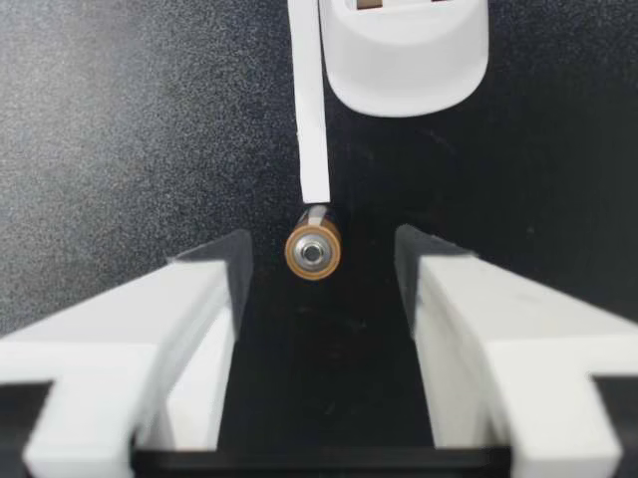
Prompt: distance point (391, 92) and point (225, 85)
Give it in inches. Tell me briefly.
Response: Close to 2.1 in.

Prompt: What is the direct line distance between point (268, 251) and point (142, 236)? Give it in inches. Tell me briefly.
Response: It's about 1.7 in.

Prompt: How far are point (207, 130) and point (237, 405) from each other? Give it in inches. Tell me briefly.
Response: Around 3.6 in.

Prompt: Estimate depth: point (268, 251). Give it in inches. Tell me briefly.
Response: Around 8.2 in.

